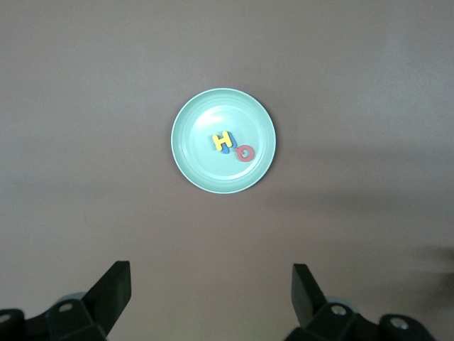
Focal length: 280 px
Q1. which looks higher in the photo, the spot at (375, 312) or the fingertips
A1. the fingertips

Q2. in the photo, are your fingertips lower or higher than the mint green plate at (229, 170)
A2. lower

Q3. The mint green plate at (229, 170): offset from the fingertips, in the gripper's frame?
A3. right 1.0 centimetres / up 3.5 centimetres / forward 38.8 centimetres

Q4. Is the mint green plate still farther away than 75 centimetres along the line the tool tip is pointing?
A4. no

